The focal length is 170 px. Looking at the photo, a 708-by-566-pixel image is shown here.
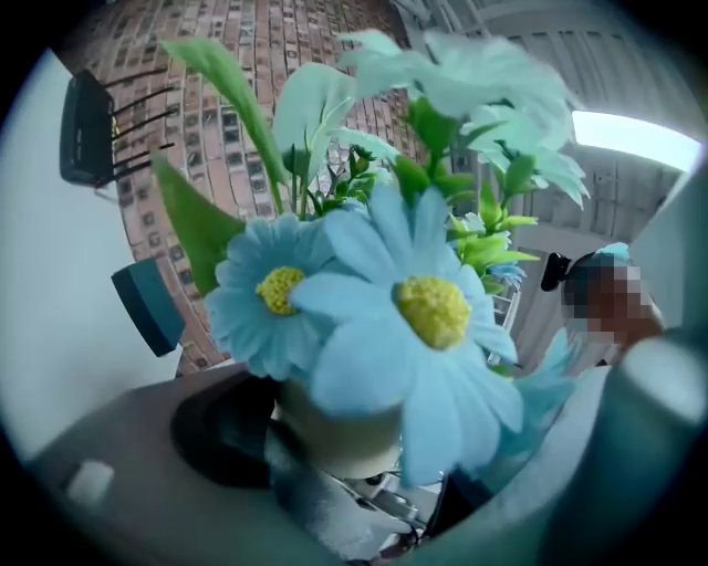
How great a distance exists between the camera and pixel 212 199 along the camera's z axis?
38.6 centimetres

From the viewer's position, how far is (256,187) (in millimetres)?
454

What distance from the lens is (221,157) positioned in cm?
36.0

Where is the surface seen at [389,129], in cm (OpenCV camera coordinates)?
(18.9, -78.1, 68.4)

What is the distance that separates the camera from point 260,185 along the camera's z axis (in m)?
0.460

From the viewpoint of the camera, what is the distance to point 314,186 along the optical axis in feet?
1.876

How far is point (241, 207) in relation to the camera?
0.447 meters

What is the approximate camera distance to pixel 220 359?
19.79 inches

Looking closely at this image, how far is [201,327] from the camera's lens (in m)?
0.447

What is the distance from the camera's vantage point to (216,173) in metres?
0.366
